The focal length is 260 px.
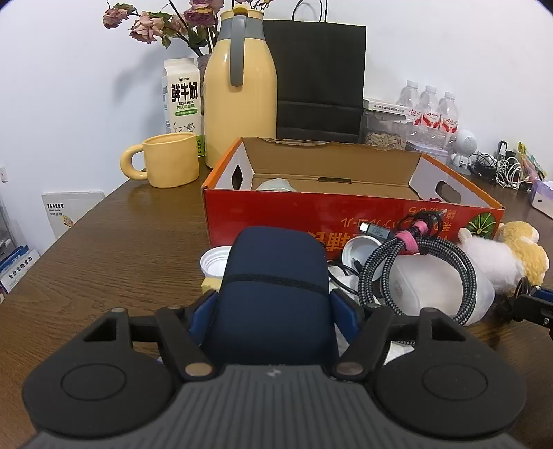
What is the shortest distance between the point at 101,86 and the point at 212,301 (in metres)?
0.858

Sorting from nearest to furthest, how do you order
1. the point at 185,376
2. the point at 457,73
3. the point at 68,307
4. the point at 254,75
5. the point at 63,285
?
the point at 185,376
the point at 68,307
the point at 63,285
the point at 254,75
the point at 457,73

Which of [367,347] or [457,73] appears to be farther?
[457,73]

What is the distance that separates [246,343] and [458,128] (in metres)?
0.843

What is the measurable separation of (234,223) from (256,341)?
0.408 feet

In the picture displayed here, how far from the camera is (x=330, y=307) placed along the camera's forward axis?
0.135 metres

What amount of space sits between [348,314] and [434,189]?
13.81 inches

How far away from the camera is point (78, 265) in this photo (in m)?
0.221

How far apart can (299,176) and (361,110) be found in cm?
24.5

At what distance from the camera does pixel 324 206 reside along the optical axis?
0.686ft

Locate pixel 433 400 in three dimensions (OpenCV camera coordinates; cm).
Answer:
(3.6, 3.9, 4.1)

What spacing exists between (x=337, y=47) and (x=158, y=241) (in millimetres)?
522

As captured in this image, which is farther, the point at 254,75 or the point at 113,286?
the point at 254,75

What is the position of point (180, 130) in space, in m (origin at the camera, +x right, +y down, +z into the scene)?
(-0.203, -0.217, 0.503)

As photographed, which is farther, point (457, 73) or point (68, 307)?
point (457, 73)

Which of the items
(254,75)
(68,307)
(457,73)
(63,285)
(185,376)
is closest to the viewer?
(185,376)

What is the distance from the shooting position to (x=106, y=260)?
23.1 cm

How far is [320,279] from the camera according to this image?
151 mm

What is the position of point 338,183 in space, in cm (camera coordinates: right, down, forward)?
(10.8, -8.0, 42.5)

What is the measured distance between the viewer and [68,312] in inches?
6.54

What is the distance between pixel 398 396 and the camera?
45mm

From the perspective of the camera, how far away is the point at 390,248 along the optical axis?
18.7cm

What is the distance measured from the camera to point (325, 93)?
0.505 metres
